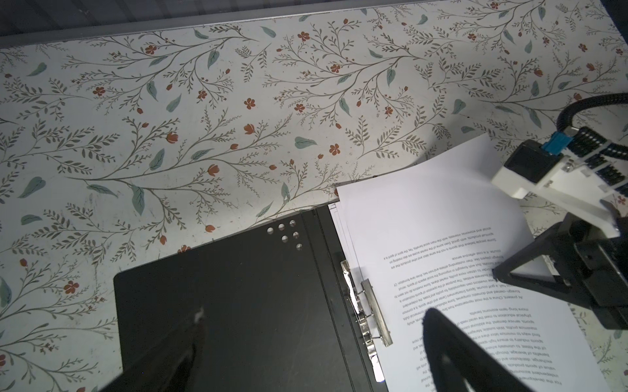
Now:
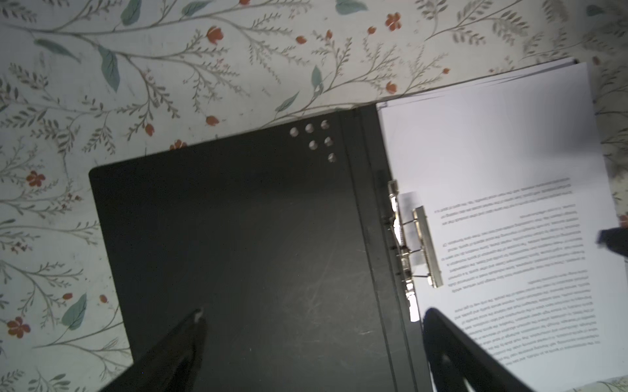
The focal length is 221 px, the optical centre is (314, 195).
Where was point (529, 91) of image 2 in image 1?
[435, 184]
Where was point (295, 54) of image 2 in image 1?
[269, 177]
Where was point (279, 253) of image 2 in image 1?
[261, 329]
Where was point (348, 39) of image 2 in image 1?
[305, 163]
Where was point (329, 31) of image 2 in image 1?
[291, 160]
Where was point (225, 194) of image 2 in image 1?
[218, 284]
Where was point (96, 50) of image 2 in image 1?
[130, 188]
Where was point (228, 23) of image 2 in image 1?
[222, 161]
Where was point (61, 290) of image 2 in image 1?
[76, 385]
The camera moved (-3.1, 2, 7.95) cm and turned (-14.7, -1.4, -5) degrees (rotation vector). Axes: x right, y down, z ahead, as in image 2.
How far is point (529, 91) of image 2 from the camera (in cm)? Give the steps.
In image 1: (435, 184)
Lens distortion: small
Without the rotation = (435, 184) rotated by (14.7, 1.4, 5) degrees = (450, 136)
Disparity in x = 450 − 529 = -79 px
Pixels from centre = 450 − 314 = 136 px
Depth = (focal length × move right − pixels from centre × move ahead) ÷ disparity = (221 × (-3.1) − 136 × 7.95) ÷ (-79) = (-685.1 − 1081.2) ÷ (-79) = -1766.3 ÷ (-79) = 22.4 cm
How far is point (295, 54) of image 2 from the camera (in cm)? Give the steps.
In image 1: (269, 177)
Lens distortion: small, but non-square pixels can throw off triangulation
Depth ≈ 21.0 cm
